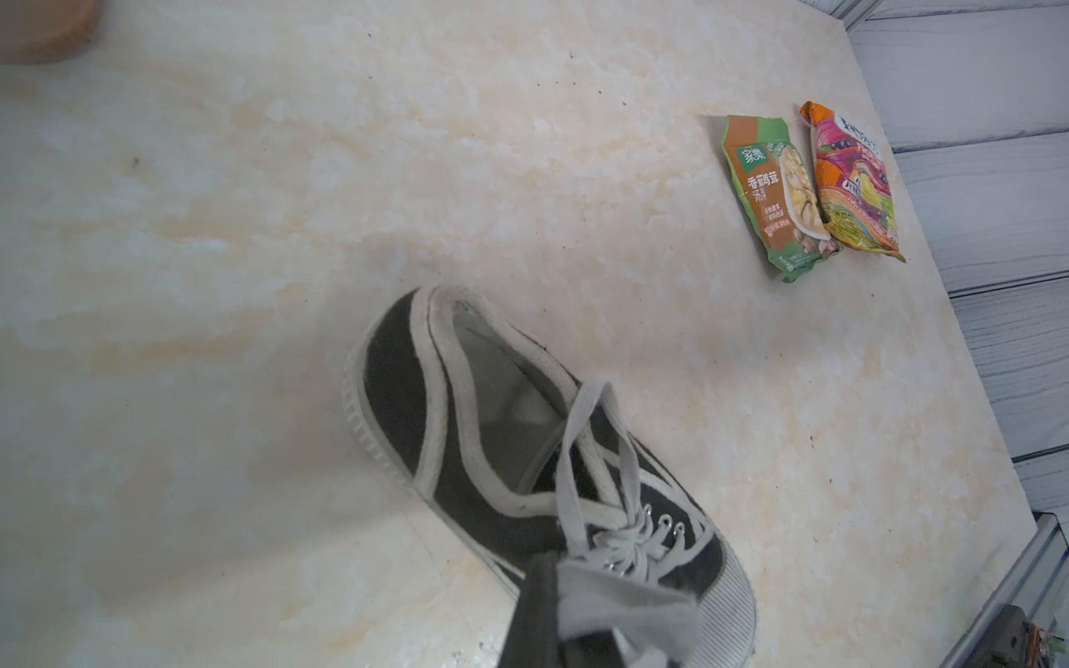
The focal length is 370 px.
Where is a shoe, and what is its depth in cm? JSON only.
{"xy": [421, 386], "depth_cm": 12.1}
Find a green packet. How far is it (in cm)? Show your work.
Location: (770, 175)
Opposite edges: (744, 116), (810, 269)
Size in the image = sqrt((810 - 744)**2 + (269 - 116)**2) = 167 px
True size ~ 14.5 cm
Depth = focal length * true size / size in the image = 370 * 14.5 / 167 = 32.1 cm
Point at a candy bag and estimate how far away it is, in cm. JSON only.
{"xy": [852, 175], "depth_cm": 38.1}
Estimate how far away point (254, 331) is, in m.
0.161
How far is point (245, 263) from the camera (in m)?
0.165
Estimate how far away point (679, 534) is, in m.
0.147
